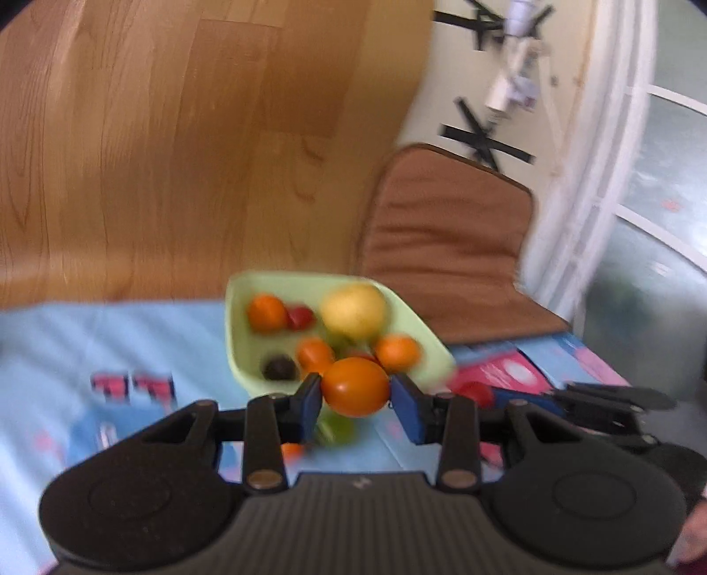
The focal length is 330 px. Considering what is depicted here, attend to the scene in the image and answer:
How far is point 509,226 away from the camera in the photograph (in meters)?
0.558

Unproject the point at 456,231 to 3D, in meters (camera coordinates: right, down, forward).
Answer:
(0.150, -0.115, 0.501)

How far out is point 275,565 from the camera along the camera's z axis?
3.7 cm

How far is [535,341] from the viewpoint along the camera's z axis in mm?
437

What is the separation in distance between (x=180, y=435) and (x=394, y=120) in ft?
1.311

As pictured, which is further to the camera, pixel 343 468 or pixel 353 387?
pixel 343 468

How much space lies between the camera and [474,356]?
14.59 inches

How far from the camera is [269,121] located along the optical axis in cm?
30.7

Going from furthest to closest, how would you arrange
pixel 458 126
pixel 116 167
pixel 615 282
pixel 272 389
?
pixel 615 282, pixel 458 126, pixel 116 167, pixel 272 389

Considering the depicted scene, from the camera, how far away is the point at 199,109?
266 millimetres

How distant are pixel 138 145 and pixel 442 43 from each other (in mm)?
402

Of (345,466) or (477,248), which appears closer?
(345,466)

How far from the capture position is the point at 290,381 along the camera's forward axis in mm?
248

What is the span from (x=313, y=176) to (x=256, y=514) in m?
0.383

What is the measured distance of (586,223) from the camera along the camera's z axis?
0.547m

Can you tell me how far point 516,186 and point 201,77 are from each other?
51.9cm

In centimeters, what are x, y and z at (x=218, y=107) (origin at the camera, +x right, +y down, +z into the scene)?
(-14.7, -20.3, 27.4)

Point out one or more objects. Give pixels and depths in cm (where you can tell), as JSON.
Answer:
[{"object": "wooden board", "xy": [177, 155], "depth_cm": 28.7}, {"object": "orange tomato", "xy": [355, 387], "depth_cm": 14.2}, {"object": "pale green bowl", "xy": [241, 358]}, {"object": "yellow fruit", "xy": [354, 310], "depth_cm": 30.5}]
